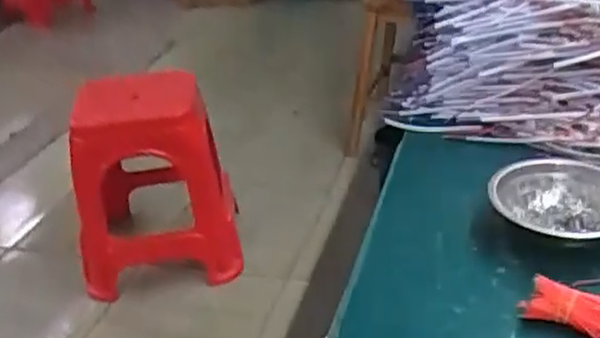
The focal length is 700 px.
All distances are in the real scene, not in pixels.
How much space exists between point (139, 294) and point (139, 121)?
1.401ft

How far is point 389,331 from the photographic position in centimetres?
53.8

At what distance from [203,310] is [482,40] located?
1.101 m

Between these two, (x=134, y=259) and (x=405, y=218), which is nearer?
(x=405, y=218)

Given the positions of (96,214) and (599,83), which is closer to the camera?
(599,83)

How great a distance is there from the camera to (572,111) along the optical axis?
747 millimetres

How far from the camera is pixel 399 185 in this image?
744 millimetres

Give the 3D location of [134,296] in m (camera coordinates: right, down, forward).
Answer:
(-0.401, 0.309, 1.690)

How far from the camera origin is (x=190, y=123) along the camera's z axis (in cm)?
159.3

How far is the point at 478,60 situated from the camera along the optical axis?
2.550ft

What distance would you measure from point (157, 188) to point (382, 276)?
152.4 centimetres

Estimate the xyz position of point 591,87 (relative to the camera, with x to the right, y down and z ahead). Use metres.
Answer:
(0.317, -0.089, 0.746)

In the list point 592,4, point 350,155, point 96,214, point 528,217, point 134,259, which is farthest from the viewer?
point 350,155

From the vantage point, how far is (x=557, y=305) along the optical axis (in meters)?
0.514

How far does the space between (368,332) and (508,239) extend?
6.30 inches

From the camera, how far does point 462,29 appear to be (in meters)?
0.773

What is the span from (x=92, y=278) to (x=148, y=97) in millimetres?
440

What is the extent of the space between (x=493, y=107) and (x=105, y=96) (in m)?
1.106

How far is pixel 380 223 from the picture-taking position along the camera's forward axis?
65.6 centimetres

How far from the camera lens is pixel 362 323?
548 mm

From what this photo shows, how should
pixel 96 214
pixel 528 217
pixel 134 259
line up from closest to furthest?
pixel 528 217, pixel 96 214, pixel 134 259

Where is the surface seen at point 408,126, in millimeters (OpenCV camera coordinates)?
(131, -52, 837)

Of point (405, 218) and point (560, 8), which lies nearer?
point (405, 218)
